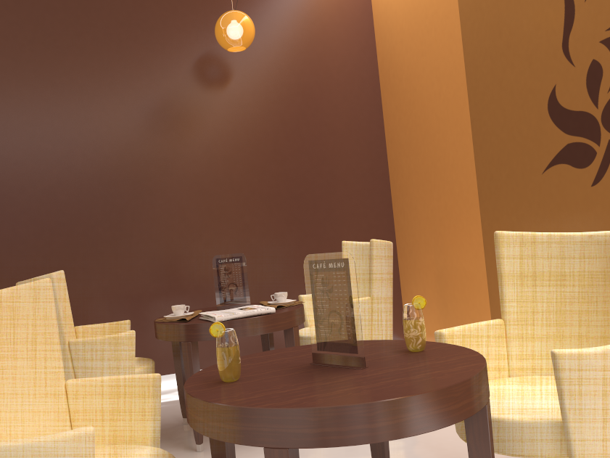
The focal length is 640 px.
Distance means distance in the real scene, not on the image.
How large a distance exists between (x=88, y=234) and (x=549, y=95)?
11.0ft

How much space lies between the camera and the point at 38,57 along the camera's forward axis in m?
4.79

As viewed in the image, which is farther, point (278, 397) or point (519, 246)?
point (519, 246)

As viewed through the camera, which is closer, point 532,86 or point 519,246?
point 519,246

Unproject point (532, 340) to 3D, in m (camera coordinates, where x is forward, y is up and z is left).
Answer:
(2.48, -0.42, -0.86)

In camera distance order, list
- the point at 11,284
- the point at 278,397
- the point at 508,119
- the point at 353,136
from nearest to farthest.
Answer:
the point at 278,397, the point at 508,119, the point at 11,284, the point at 353,136

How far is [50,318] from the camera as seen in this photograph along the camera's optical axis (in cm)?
208

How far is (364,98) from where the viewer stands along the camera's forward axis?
556 centimetres

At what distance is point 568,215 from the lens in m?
3.24

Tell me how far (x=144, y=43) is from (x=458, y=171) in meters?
2.65

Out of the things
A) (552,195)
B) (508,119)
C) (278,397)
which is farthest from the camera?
(508,119)

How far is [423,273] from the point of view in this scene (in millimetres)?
5052

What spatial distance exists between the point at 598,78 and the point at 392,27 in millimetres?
2526

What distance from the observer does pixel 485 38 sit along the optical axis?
12.6 feet

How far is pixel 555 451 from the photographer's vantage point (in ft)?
6.27

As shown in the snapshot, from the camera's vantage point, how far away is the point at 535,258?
8.23ft

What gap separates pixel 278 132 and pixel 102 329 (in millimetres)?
2320

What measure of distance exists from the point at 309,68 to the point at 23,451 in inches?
177

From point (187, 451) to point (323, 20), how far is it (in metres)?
3.71

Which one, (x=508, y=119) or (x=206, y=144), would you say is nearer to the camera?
(x=508, y=119)

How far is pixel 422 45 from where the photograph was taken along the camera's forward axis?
15.4 ft

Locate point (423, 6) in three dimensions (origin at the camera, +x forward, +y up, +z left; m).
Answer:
(4.60, 1.58, -0.84)

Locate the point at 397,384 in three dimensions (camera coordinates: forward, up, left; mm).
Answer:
(1616, -388, -231)
